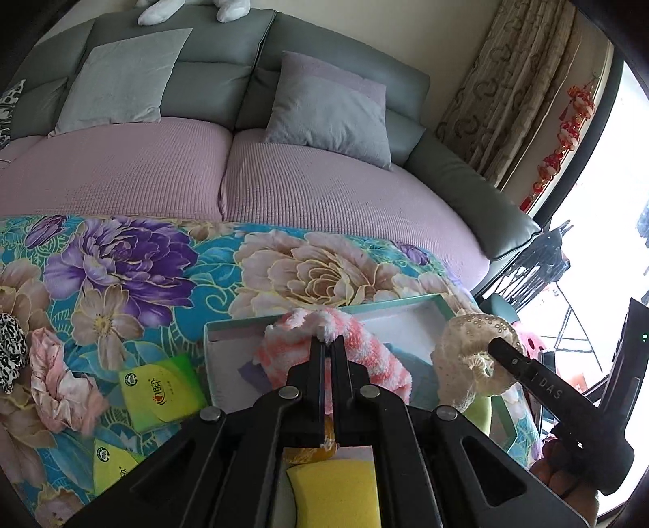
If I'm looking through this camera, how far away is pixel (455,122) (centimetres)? approx. 110.6 centimetres
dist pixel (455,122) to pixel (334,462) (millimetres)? approx. 1623 millimetres
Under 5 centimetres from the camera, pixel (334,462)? no
